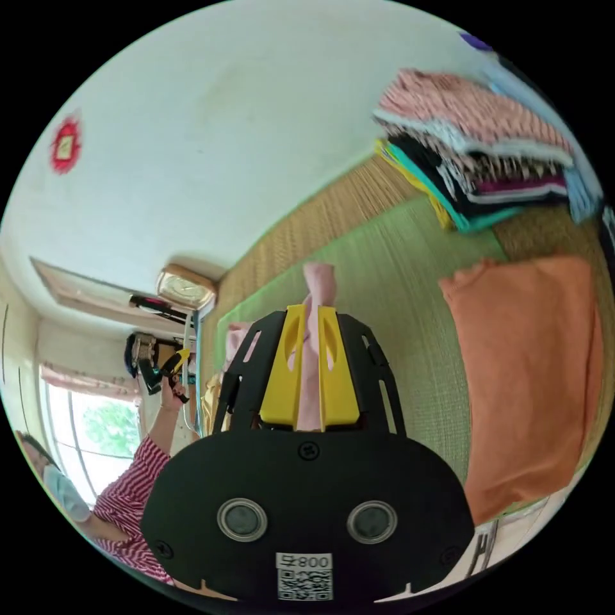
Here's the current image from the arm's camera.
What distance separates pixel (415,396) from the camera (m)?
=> About 0.317 m
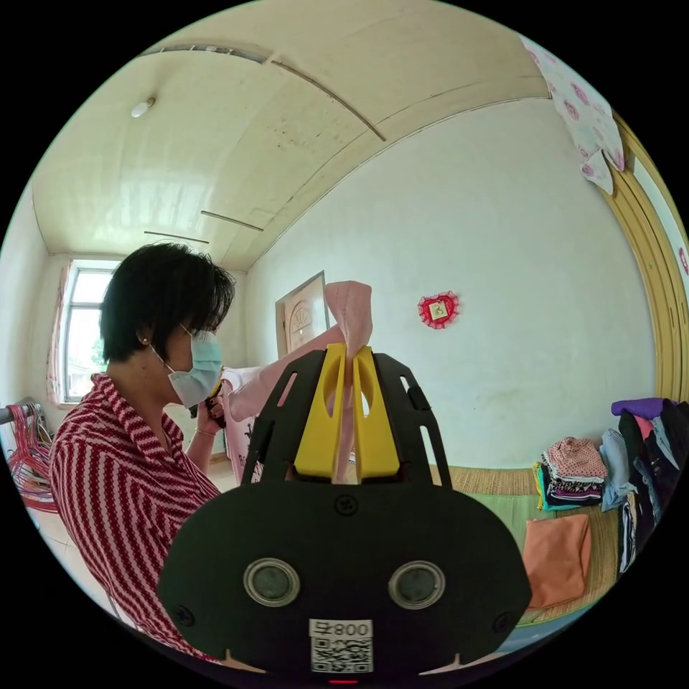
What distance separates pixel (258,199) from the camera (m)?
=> About 2.189 m
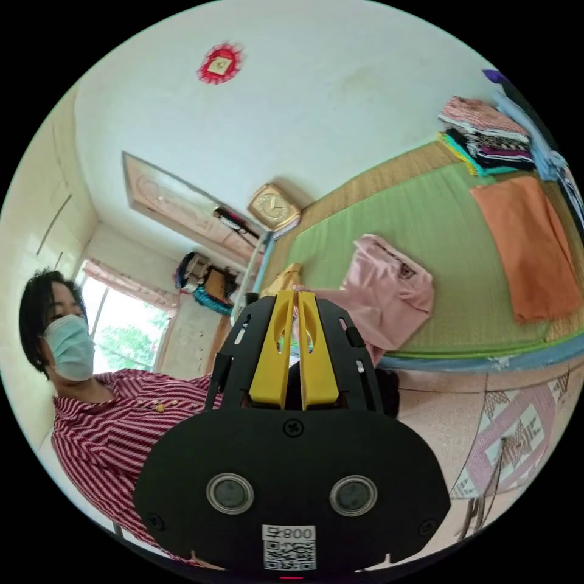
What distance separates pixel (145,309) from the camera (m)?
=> About 2.882 m
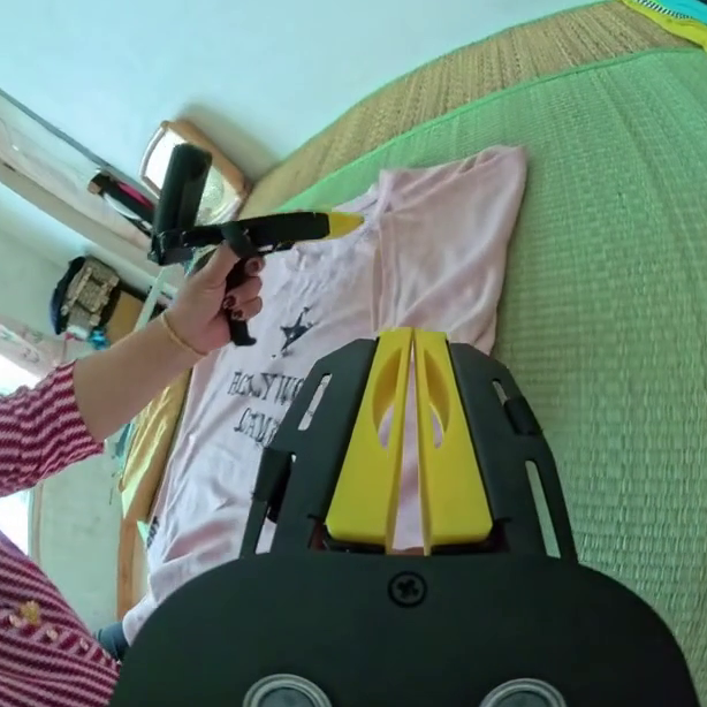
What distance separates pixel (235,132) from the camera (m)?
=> About 0.942 m
